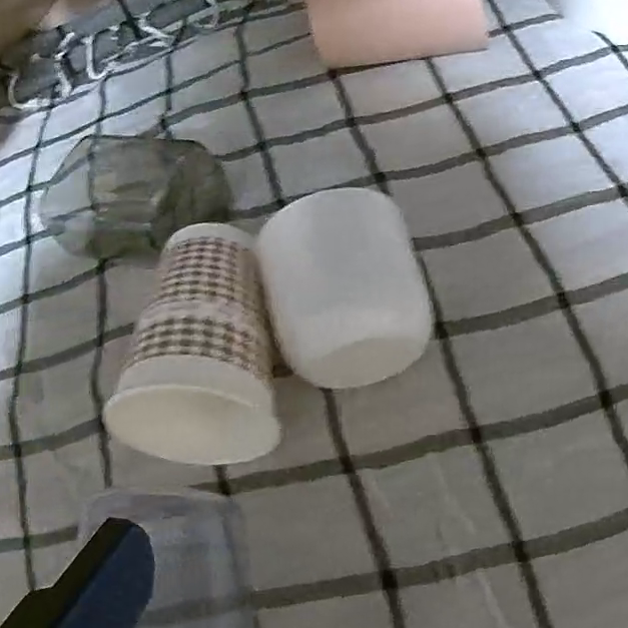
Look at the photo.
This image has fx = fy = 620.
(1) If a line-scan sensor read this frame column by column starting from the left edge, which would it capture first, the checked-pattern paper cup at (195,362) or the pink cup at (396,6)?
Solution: the checked-pattern paper cup
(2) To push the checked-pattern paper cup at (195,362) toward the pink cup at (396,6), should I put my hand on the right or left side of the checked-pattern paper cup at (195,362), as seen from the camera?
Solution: left
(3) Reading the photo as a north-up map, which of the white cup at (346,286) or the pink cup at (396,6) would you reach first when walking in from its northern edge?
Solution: the pink cup
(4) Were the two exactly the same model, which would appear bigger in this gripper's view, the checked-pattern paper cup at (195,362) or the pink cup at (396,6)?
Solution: the checked-pattern paper cup
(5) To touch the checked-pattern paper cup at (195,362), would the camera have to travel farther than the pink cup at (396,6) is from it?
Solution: no
